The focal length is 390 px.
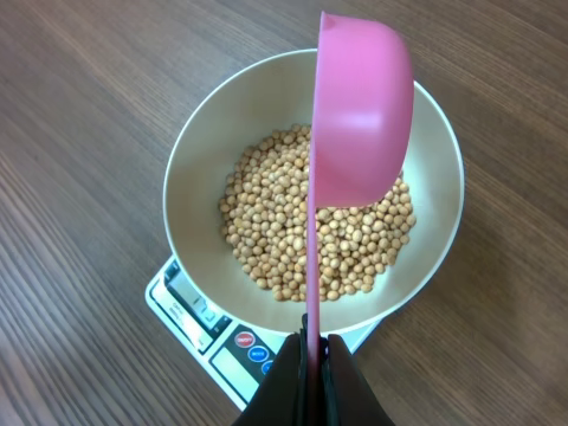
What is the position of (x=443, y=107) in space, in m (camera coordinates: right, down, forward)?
(0.133, -0.088, 0.309)

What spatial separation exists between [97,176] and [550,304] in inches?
15.37

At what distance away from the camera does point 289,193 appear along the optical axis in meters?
0.254

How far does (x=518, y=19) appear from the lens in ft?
1.032

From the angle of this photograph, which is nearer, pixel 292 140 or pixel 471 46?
pixel 292 140

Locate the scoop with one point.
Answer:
[357, 118]

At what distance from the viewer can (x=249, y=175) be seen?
0.270 metres

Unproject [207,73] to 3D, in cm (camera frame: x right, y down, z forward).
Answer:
(-7.2, -13.3, 37.4)

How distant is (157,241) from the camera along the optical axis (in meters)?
0.337

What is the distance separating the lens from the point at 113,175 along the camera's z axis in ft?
1.203

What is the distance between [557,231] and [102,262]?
1.204 feet

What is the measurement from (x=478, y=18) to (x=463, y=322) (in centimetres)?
26.2

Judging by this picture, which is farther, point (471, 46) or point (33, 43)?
point (33, 43)

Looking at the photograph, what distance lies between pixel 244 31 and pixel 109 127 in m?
0.160

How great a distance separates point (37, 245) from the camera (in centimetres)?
36.6

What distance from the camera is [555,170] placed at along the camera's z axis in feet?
0.900

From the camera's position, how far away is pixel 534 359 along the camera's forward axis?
24.6 centimetres

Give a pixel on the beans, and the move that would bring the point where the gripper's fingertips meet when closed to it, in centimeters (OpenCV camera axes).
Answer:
(272,237), offset (-1.4, -1.9, 15.7)

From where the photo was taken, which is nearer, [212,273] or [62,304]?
[212,273]
